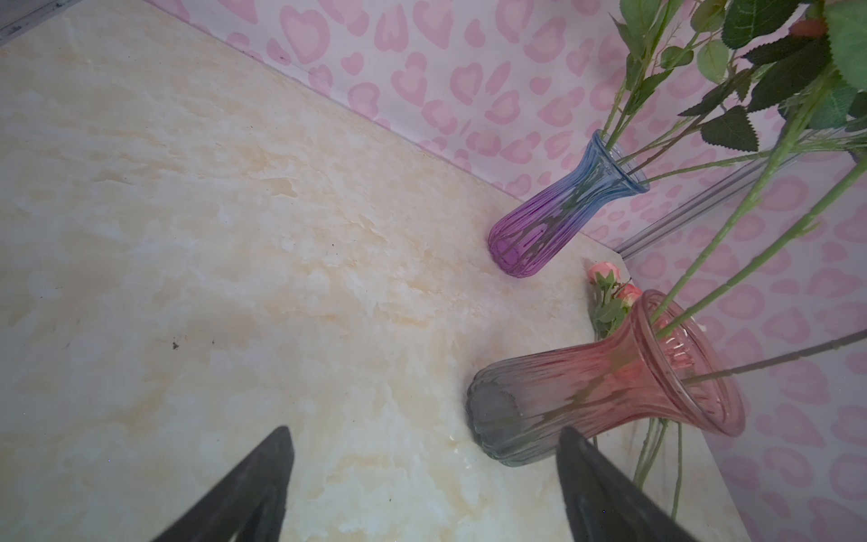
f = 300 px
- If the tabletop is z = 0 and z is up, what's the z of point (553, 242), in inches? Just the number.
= 3.5
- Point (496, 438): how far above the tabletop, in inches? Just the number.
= 1.3
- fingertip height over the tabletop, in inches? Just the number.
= 8.2
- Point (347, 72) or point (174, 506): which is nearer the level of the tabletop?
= point (174, 506)
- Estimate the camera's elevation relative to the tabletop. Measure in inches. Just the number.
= 11.8
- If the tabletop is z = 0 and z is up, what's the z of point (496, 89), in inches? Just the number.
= 5.4
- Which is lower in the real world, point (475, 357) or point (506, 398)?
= point (475, 357)
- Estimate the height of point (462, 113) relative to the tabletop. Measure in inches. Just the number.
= 3.0
